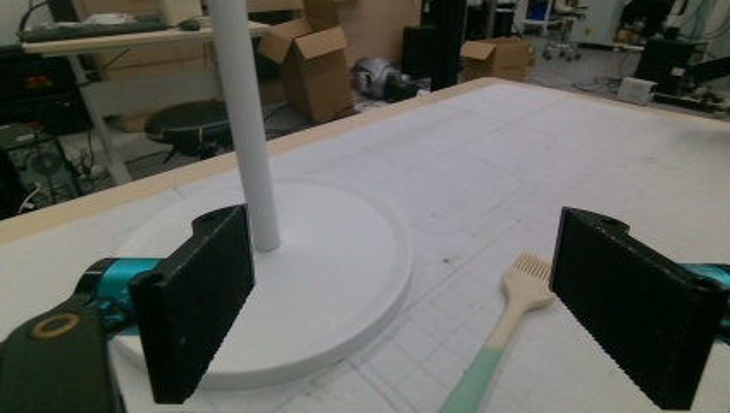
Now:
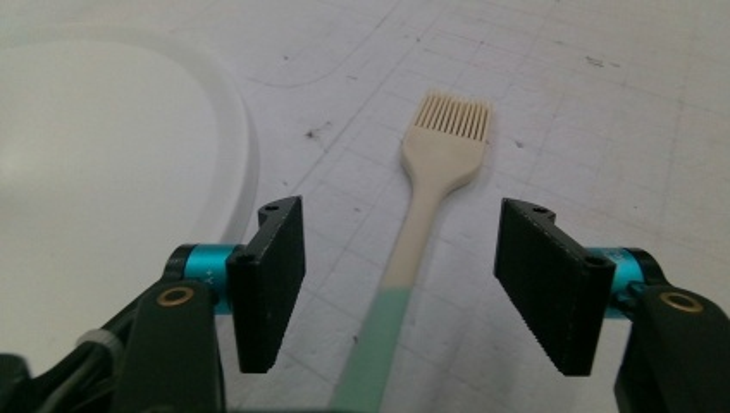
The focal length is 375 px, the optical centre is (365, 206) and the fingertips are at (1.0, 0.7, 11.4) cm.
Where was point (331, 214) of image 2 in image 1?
[455, 304]
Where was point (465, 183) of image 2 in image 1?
[542, 306]
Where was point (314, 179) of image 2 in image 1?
[446, 285]
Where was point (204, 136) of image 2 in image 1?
[386, 248]
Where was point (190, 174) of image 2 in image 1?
[378, 266]
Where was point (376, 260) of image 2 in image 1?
[481, 334]
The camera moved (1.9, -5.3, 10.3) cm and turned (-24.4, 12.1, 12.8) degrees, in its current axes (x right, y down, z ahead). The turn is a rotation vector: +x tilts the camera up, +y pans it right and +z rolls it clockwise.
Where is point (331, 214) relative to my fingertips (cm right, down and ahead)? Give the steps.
Match in image 1: (455, 304)
Lens distortion: small
Corrected for the turn = (455, 304) rotated by (24.4, -12.1, -12.8) degrees = (374, 129)
Shift in y = 129 - 214 = -85 px
Pixels from centre = 129 - 206 = -77 px
Depth = (focal length × move down - pixels from centre × move ahead) / shift = (375 × (-5.3) - (-77) × 10.3) / (-85) = (-1987.5 - (-793.1)) / (-85) = -1194.4 / (-85) = 14.1 cm
Right of the camera = (x - centre x) × depth / focal length = (331 - 365) × 14.1 / 375 = -1.3 cm
Down from the camera = (y - centre y) × depth / focal length = (214 - 206) × 14.1 / 375 = 0.3 cm
From the fingertips = (right, down, depth) - fingertips = (-1.3, 0.3, 14.1) - (1.0, 0.7, 11.4) = (-2.3, -0.4, 2.7) cm
If I closed now, would that point be between the fingertips? no
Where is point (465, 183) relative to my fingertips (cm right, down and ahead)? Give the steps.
Match in image 1: (542, 306)
Lens distortion: small
Corrected for the turn = (542, 306) rotated by (24.4, -12.1, -12.8) degrees = (451, 113)
Shift in y = 113 - 183 = -70 px
Pixels from centre = 113 - 206 = -93 px
Depth = (focal length × move down - pixels from centre × move ahead) / shift = (375 × (-5.3) - (-93) × 10.3) / (-70) = (-1987.5 - (-957.9)) / (-70) = -1029.6 / (-70) = 14.7 cm
Right of the camera = (x - centre x) × depth / focal length = (465 - 365) × 14.7 / 375 = 3.9 cm
Down from the camera = (y - centre y) × depth / focal length = (183 - 206) × 14.7 / 375 = -0.9 cm
From the fingertips = (right, down, depth) - fingertips = (3.9, -0.9, 14.7) - (1.0, 0.7, 11.4) = (2.9, -1.6, 3.3) cm
If I closed now, would that point be between the fingertips? no
